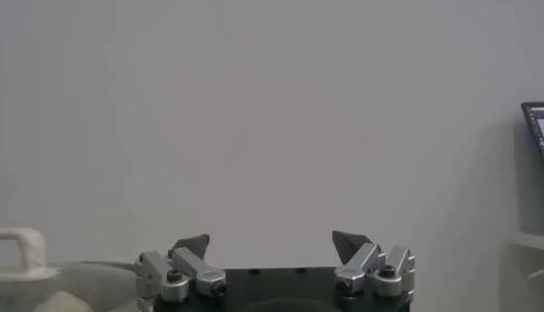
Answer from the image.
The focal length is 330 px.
**Question:** What's the camera's distance to the point at column 358, row 128? A rough figure will do.
**Answer:** 0.65 meters

**Question:** What distance separates the point at column 52, row 126 from the camera? A rough figure will do.
**Answer:** 0.64 meters

**Question:** Estimate how far from the lens the point at column 486, row 195 is. A rough figure will do.
**Answer:** 0.63 meters

**Question:** Depth estimate for the point at column 452, row 184, please. A rough figure will do.
**Answer:** 0.64 meters

**Question:** What's the distance to the point at column 419, row 169 from the camera position? A rough figure will do.
**Answer:** 0.64 meters

